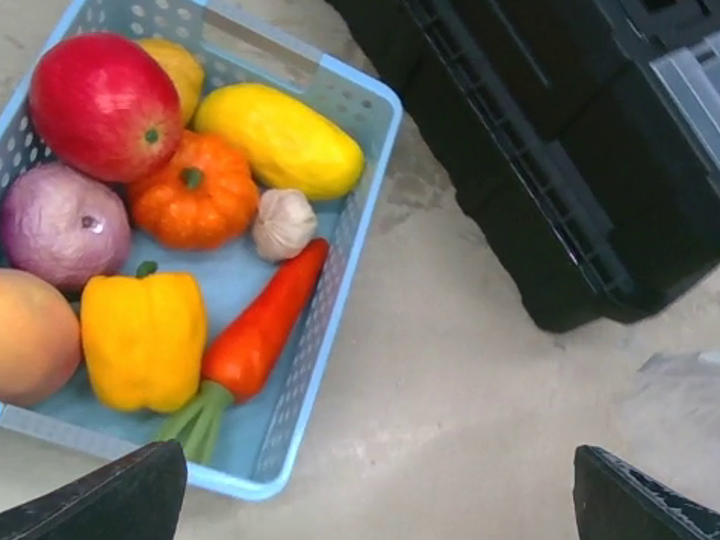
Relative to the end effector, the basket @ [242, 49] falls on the left.
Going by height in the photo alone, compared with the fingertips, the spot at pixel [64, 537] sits lower.
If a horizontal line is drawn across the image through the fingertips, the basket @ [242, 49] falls above it.
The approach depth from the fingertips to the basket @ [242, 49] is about 36.4 cm.
